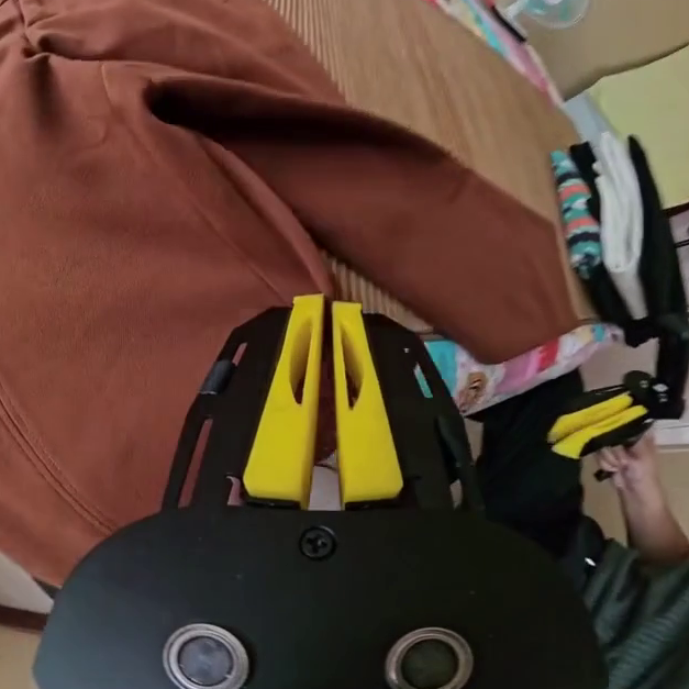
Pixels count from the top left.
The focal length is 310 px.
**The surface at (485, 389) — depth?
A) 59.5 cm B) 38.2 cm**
B

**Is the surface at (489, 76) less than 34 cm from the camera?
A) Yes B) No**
B

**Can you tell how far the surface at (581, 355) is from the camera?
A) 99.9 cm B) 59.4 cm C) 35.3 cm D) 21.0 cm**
B

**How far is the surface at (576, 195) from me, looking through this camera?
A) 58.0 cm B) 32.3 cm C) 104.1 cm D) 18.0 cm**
A

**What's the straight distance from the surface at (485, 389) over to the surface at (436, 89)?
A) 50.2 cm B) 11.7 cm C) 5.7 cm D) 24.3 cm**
A

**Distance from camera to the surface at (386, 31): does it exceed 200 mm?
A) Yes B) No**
A

